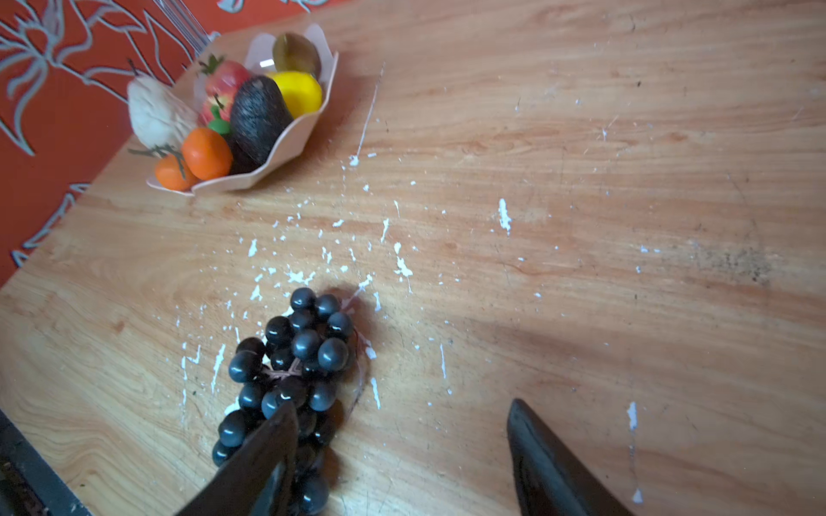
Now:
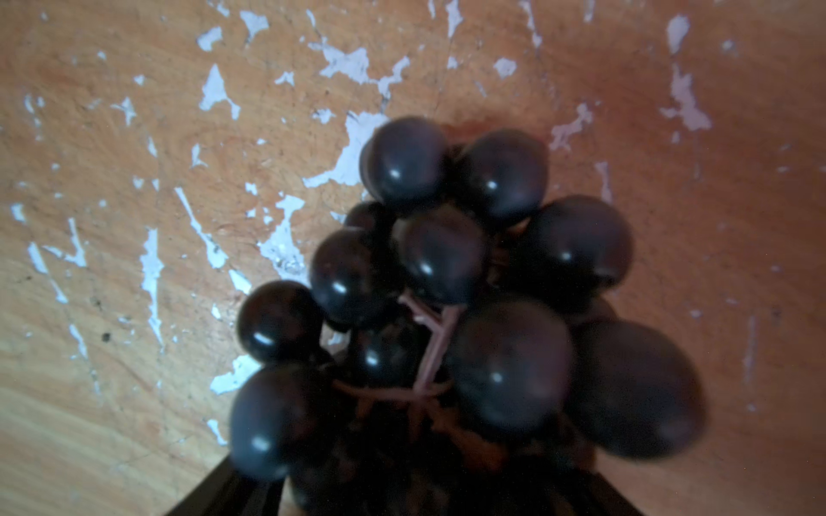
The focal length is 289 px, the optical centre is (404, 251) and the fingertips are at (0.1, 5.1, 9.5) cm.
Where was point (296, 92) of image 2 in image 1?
[280, 288]
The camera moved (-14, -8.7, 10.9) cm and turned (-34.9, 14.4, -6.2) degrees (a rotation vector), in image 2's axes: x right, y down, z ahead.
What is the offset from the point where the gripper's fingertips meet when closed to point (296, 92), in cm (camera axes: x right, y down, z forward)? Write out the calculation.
In image 1: (280, 288)
Lens distortion: small
Corrected for the turn = (280, 288) rotated by (34.9, -14.4, 6.2) degrees = (158, 64)
Parallax in x = 158 - 296 = -138 px
Pixels from centre = 158 - 404 = -246 px
Depth = (focal length * move right - pixels from centre * move ahead) / parallax = (289 * (-14) - (-246) * 10.9) / (-138) = (-4046 - (-2681.4)) / (-138) = -1364.6 / (-138) = 9.9 cm
Right of the camera ~ -3.7 cm
Down from the camera ~ -5.1 cm
From the fingertips = (right, down, depth) - fingertips = (-3.7, -5.1, 9.9) - (0.1, 5.1, 9.5) = (-3.8, -10.2, 0.4) cm
Between the fingers? no
